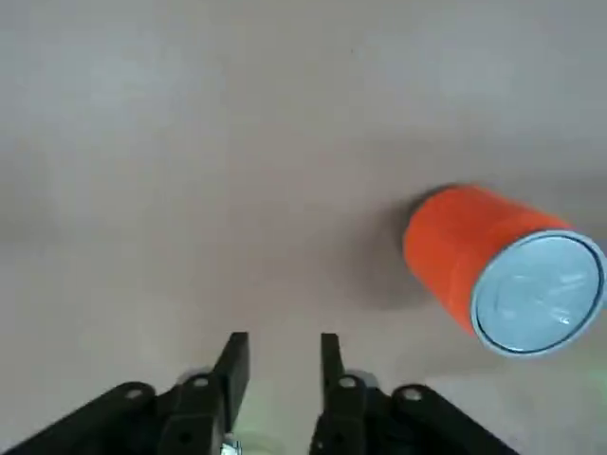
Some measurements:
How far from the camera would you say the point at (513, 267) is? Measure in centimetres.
around 40.2 cm
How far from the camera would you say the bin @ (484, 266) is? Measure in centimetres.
around 40.0 cm
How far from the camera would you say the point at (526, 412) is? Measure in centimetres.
around 74.5 cm
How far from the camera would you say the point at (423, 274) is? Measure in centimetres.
around 52.8 cm
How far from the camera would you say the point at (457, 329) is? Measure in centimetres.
around 66.3 cm
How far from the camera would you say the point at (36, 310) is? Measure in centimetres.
around 57.9 cm
